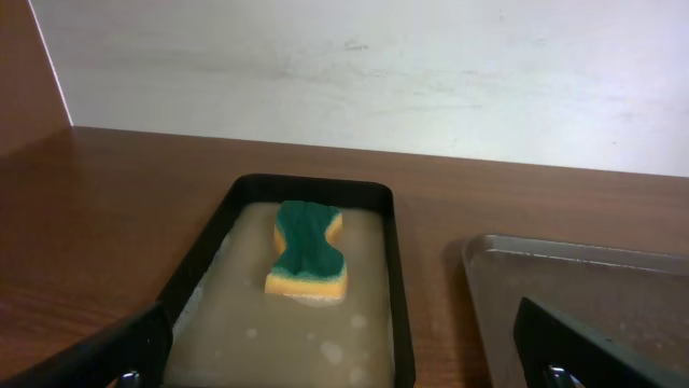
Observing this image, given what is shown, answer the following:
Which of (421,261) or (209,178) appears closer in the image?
(421,261)

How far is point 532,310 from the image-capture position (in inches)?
3.54

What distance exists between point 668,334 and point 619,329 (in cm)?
4.1

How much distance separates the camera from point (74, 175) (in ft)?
1.623

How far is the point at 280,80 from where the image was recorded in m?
0.582

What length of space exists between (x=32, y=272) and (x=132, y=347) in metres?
0.355

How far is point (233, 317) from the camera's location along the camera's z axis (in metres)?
0.289

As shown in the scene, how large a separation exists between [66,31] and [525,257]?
76.5 cm

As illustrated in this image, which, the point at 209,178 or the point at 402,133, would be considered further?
the point at 402,133

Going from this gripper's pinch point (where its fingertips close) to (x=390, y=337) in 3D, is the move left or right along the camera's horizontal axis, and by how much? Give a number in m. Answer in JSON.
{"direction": "right", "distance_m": 0.038}

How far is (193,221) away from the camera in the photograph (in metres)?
0.415

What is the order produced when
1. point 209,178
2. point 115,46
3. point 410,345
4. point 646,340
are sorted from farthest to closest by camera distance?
point 115,46 → point 209,178 → point 646,340 → point 410,345

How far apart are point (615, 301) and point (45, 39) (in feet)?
2.889

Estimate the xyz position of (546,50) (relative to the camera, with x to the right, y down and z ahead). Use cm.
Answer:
(30.7, -22.1, 52.8)

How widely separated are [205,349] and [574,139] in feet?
2.078

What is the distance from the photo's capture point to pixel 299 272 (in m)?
0.302

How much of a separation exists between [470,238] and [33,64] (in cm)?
73.0

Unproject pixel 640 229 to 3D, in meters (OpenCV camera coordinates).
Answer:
(0.391, 0.044, 0.458)

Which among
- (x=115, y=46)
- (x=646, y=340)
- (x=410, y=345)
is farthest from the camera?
(x=115, y=46)

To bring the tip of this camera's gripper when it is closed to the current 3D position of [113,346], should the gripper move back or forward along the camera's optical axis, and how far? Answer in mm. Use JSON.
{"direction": "back", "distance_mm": 24}

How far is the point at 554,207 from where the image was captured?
19.45 inches

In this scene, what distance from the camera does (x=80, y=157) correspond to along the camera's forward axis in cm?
54.3

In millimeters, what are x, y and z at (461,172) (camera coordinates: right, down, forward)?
(191, -37, 573)

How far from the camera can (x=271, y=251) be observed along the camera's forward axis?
366 millimetres

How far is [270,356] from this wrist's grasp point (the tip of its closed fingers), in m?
0.195

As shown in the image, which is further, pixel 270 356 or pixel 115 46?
pixel 115 46

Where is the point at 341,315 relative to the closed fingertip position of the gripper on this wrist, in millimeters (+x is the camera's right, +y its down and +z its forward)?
(-2, 70, 206)
